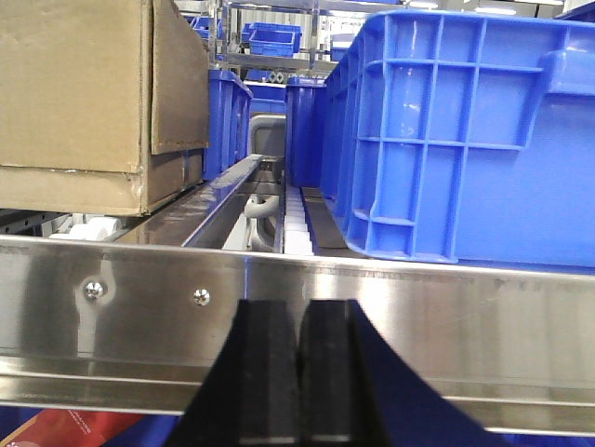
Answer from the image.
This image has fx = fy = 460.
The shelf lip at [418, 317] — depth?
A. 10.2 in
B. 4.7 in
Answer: A
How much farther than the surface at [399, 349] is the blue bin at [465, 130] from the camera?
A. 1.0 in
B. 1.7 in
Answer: B
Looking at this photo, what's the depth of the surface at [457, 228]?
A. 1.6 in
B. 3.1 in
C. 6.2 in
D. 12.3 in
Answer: D
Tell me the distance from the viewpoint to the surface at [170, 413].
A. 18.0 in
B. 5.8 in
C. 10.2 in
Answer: C
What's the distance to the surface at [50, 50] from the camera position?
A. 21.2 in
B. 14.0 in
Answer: B
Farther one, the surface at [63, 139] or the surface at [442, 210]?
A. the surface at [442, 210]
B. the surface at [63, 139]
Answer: B
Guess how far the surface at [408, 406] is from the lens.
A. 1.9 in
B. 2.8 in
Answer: B
